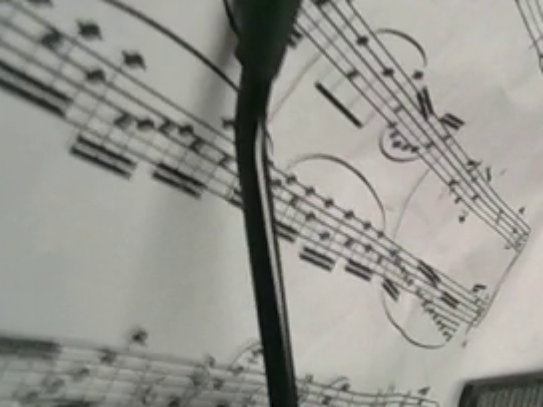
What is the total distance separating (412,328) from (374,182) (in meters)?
0.041

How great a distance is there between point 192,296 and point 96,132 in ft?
0.083

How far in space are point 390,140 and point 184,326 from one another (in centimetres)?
4.0

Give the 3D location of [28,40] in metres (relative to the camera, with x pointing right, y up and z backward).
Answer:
(-0.018, 0.012, -0.064)

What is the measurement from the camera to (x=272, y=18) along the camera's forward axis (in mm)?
74

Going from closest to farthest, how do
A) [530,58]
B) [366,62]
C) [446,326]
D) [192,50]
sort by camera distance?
[192,50]
[366,62]
[530,58]
[446,326]

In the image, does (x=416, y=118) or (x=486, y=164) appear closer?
(x=416, y=118)

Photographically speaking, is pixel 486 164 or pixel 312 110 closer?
pixel 312 110

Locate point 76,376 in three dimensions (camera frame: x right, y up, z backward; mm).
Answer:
(-19, -17, -81)

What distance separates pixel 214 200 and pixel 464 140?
0.180 feet

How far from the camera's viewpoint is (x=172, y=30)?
7.2cm

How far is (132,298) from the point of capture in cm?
8.3

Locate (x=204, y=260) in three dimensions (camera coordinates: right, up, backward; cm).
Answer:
(-0.7, -0.6, -8.9)

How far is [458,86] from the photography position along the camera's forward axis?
0.112 metres

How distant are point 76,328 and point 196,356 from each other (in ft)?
0.062

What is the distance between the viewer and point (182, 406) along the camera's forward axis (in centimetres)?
9.6

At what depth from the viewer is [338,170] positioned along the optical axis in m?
0.103

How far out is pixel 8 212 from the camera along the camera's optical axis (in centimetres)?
6.9

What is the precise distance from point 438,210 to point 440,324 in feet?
0.102

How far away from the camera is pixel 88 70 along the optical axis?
0.068m

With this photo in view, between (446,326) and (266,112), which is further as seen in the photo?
(446,326)

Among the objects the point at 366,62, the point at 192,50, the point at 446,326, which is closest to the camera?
the point at 192,50

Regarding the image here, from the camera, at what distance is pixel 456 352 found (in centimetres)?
16.6
